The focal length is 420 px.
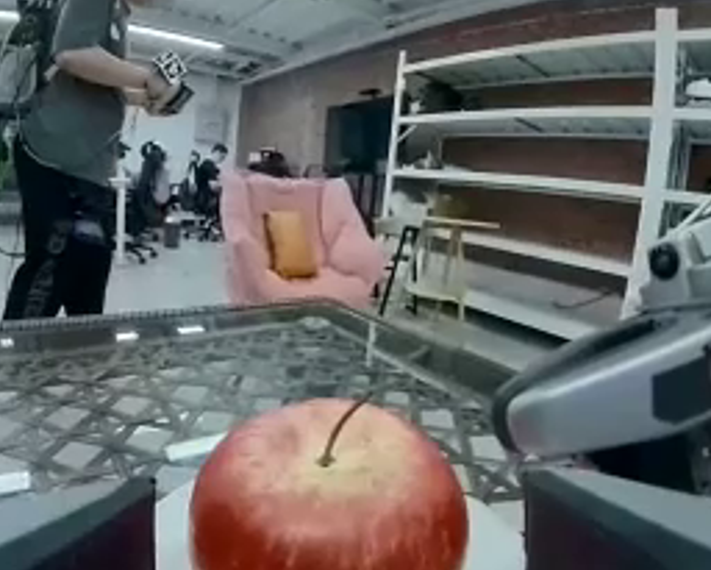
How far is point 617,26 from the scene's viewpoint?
2.50 metres

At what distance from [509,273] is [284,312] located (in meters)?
3.25

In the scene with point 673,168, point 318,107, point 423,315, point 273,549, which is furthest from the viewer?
point 318,107

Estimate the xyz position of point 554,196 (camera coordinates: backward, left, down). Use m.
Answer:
(-3.022, -1.534, -0.682)

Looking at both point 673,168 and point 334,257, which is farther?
point 673,168

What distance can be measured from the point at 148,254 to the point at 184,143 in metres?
1.82

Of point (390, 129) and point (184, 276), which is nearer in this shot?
point (184, 276)

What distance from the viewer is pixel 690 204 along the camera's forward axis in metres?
1.89

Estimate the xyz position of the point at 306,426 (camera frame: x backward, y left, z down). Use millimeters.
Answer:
(-120, 14, 42)

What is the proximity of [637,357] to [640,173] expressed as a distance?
3.16 meters

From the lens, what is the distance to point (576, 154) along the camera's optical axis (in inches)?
113.48

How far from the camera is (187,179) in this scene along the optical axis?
5.05 metres

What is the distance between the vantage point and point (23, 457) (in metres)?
0.19

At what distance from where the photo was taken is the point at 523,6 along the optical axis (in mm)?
3053

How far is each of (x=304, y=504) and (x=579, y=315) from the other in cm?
325.5

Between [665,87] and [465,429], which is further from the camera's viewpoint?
[665,87]

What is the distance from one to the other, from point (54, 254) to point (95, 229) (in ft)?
0.49

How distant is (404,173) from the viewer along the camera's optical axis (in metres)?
3.37

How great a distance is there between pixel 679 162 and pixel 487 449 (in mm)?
2968

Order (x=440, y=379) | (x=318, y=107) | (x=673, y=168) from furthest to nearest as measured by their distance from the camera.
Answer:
(x=318, y=107) > (x=673, y=168) > (x=440, y=379)

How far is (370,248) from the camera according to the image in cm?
180.9

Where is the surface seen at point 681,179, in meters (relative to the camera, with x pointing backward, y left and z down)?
(-2.264, -2.104, -0.668)

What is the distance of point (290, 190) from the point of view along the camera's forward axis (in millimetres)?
2064
